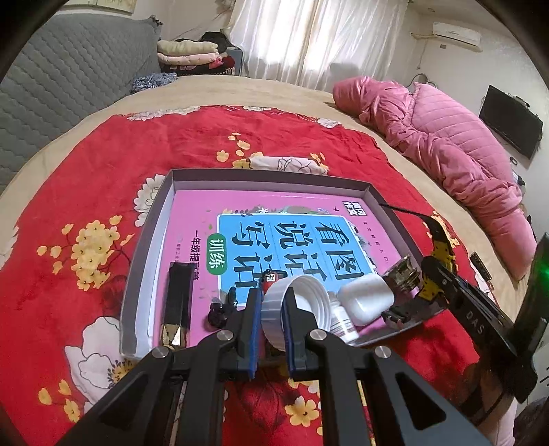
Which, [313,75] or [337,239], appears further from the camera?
[313,75]

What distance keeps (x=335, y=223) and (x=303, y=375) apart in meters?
0.222

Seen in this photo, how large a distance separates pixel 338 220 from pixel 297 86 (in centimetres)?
151.6

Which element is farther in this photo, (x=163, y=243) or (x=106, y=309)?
(x=163, y=243)

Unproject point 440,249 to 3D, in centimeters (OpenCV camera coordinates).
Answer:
(16.7, 1.0, 16.0)

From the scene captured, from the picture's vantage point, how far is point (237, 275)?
189mm

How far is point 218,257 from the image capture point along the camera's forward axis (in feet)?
0.653

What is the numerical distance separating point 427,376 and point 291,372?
0.652ft

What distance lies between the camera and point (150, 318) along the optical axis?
0.483 feet

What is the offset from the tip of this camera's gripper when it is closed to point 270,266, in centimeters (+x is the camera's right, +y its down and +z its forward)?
(-0.1, -1.0, 7.1)

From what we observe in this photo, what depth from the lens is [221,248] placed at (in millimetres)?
207

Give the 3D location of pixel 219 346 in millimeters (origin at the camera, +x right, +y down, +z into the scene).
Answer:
(-20, 41, 71)

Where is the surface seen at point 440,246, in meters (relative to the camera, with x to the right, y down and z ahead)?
(0.167, 0.006, 0.159)

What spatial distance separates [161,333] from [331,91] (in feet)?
9.915

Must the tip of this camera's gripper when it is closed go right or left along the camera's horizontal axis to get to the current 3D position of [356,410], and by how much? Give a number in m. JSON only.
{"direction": "right", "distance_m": 0.024}

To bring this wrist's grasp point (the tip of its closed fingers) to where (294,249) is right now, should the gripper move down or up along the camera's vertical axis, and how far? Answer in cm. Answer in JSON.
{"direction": "up", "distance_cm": 2.4}

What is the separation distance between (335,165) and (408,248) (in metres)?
0.239

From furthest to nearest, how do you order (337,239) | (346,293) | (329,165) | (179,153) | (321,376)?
1. (329,165)
2. (179,153)
3. (337,239)
4. (346,293)
5. (321,376)

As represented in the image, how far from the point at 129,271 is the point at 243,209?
5.94 inches

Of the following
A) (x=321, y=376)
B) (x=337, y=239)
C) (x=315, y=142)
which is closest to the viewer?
(x=321, y=376)

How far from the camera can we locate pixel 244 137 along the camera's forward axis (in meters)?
0.364

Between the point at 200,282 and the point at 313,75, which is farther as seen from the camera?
the point at 313,75

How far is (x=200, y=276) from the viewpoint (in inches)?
7.13

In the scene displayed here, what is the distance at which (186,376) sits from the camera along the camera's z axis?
0.203 feet

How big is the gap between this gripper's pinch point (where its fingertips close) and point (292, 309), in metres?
0.033

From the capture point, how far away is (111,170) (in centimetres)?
25.7

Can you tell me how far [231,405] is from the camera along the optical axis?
0.120 metres
